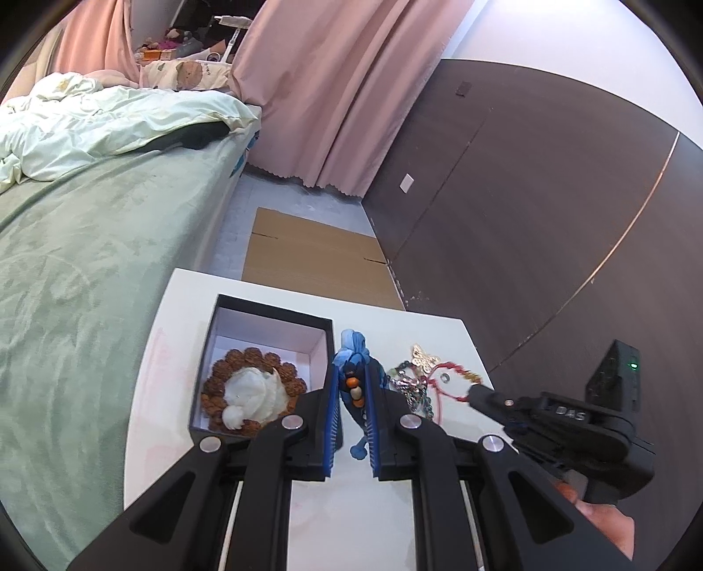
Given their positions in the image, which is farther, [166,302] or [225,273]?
[225,273]

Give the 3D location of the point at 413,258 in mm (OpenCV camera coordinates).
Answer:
(279, -192, 1184)

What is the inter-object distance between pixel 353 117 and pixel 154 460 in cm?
161.8

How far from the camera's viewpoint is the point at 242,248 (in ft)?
3.31

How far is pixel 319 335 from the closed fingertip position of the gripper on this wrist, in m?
0.12

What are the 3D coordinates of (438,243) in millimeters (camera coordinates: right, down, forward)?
(355, -237, 1046)

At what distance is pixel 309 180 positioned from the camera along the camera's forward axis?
4.967 feet

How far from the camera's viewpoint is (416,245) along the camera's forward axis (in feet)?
3.86

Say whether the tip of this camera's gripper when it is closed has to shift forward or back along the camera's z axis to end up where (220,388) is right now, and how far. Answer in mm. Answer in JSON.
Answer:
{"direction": "forward", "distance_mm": 62}

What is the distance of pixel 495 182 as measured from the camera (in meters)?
0.79

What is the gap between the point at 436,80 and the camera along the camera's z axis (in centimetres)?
113.5

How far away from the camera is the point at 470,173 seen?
2.976 ft

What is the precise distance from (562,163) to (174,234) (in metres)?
0.96

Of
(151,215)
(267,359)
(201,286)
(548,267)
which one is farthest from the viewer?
(548,267)

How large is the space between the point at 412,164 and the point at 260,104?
2.992 feet

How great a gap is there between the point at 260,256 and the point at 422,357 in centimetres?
85.5

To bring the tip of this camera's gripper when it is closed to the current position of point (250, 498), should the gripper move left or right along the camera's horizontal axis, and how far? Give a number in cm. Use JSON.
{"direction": "left", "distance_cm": 2.3}

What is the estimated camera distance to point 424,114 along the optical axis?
1230 mm

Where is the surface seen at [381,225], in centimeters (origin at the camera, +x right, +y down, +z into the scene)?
(17.2, -43.4, 150.2)

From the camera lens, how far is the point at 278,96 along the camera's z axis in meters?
1.15

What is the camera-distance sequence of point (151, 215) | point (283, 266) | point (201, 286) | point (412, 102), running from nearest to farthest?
point (201, 286) < point (151, 215) < point (283, 266) < point (412, 102)

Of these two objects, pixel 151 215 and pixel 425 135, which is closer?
pixel 151 215

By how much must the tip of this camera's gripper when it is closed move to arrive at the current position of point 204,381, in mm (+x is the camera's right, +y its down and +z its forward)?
(-117, 29, 56)

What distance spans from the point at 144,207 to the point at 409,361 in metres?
0.46

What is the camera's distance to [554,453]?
0.12 metres

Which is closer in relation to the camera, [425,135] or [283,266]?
[283,266]

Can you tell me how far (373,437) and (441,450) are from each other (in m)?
0.02
